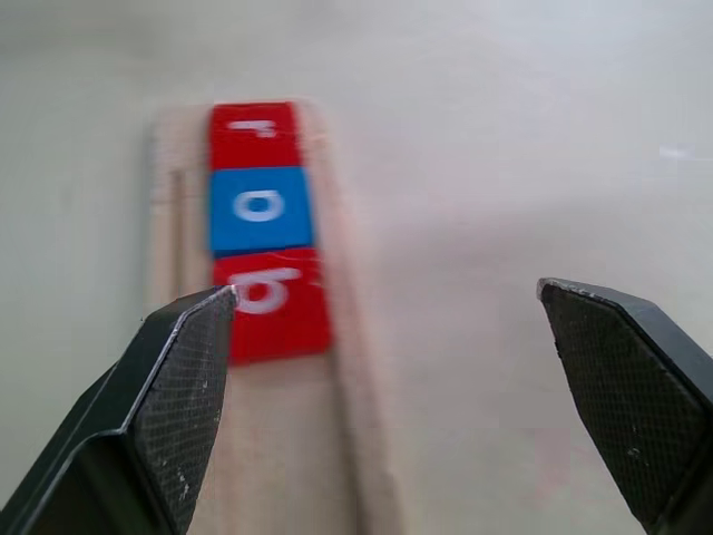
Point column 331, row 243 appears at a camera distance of 140 mm.
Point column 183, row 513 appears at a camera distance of 66 mm.
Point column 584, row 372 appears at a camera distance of 83 mm.
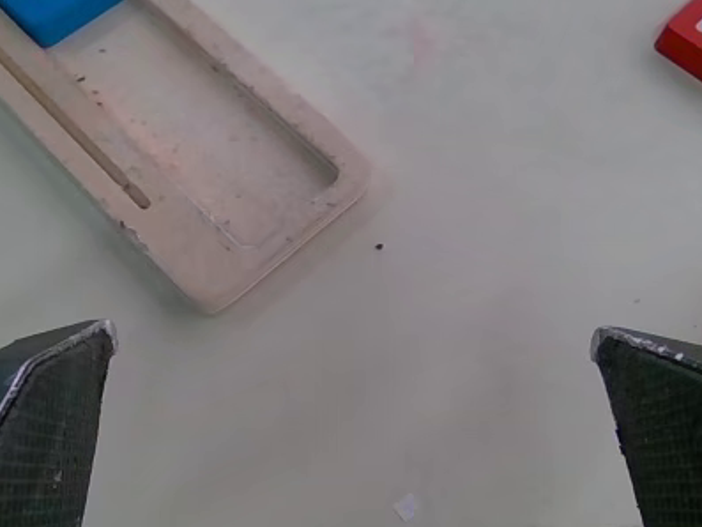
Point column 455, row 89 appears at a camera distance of 206 mm.
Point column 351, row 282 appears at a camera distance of 176 mm.
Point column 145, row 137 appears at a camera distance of 192 mm.
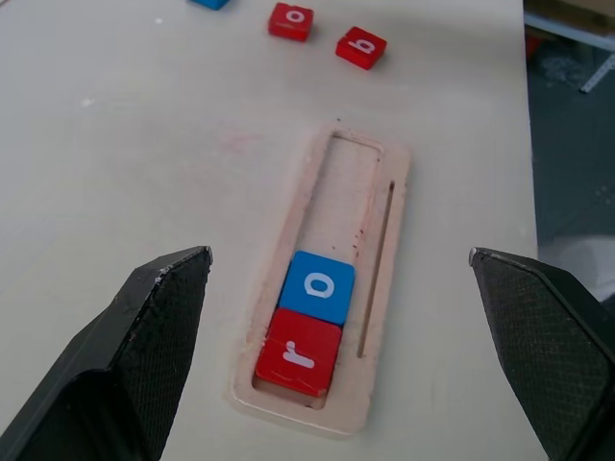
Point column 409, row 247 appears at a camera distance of 209 mm.
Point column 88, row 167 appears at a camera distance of 203 mm.
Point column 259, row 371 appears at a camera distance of 158 mm.
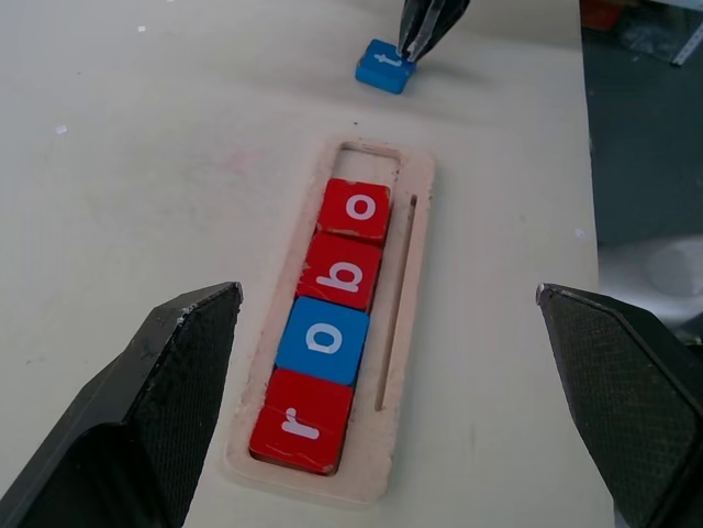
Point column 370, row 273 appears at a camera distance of 188 mm.
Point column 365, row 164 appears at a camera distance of 229 mm.
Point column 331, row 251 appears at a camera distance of 192 mm.
